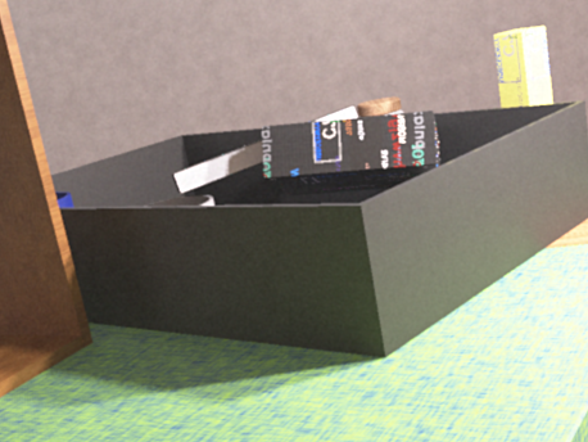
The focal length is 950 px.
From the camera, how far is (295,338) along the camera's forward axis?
0.774m

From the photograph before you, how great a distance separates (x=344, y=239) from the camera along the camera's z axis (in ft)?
2.337

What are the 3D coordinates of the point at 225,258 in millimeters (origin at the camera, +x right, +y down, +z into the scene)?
(-58, 32, 800)

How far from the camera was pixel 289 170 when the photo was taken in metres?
0.960

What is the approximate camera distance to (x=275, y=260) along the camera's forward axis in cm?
76.4

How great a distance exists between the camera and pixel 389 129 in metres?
0.945

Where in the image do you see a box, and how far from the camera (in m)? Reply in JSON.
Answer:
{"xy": [349, 153], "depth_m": 0.950}

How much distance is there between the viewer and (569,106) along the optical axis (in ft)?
3.183

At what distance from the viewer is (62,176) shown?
1.207m

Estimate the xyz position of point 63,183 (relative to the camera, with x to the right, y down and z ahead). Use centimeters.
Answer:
(-29.4, -4.8, 120.9)

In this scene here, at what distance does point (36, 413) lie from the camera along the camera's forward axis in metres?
0.737
